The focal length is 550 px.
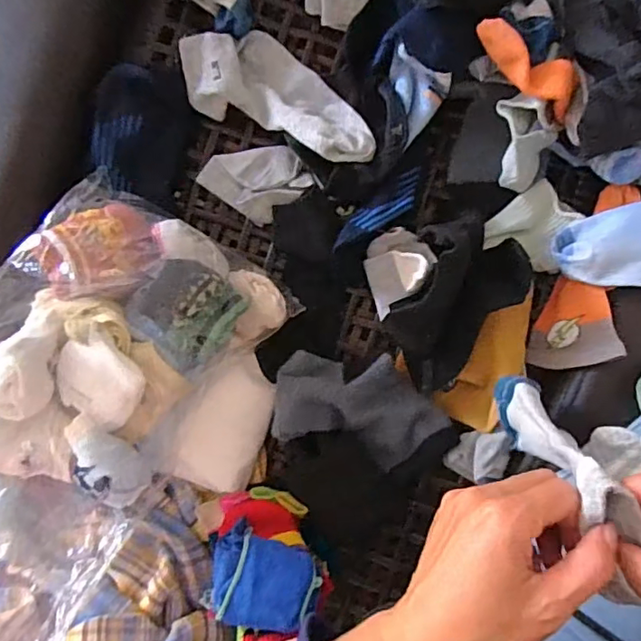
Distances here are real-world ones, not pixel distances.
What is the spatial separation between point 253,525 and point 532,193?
0.373m

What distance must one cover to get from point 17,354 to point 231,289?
0.533 feet

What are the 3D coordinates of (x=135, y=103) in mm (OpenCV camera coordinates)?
(-170, -200, 513)

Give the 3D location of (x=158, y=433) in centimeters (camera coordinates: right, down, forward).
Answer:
(-13.7, 9.6, 47.1)

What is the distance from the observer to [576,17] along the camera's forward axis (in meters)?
0.415

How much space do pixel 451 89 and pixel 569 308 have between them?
0.219 meters

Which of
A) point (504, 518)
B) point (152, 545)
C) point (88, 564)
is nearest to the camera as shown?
point (504, 518)

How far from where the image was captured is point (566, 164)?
0.488 metres

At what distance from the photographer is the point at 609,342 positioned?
425 millimetres

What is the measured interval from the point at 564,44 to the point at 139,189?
0.388m

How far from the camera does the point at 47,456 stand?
44.4 centimetres

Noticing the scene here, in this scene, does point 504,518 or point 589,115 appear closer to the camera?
point 504,518

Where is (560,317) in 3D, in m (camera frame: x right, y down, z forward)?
(0.206, -0.002, 0.457)

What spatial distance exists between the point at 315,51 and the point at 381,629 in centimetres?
49.7

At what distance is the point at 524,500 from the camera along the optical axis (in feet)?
0.815

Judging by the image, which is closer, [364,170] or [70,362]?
[70,362]

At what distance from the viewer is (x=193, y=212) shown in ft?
1.768

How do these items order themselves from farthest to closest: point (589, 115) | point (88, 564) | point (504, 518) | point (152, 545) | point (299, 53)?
point (299, 53), point (152, 545), point (88, 564), point (589, 115), point (504, 518)

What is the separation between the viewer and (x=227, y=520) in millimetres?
469

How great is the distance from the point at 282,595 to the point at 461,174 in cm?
39.5

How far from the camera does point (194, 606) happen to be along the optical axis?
1.588 feet

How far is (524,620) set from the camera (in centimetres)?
23.3

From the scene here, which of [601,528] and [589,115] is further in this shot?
[589,115]
